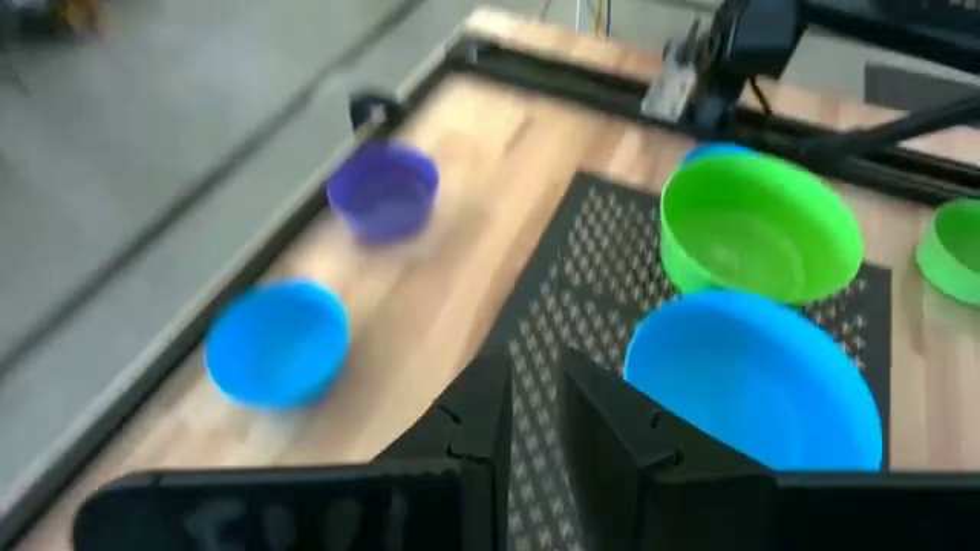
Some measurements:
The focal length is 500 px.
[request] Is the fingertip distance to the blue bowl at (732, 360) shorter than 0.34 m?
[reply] yes
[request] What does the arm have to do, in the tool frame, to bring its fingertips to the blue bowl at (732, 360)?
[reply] 0.125 m right, 0.084 m down and 0.153 m forward
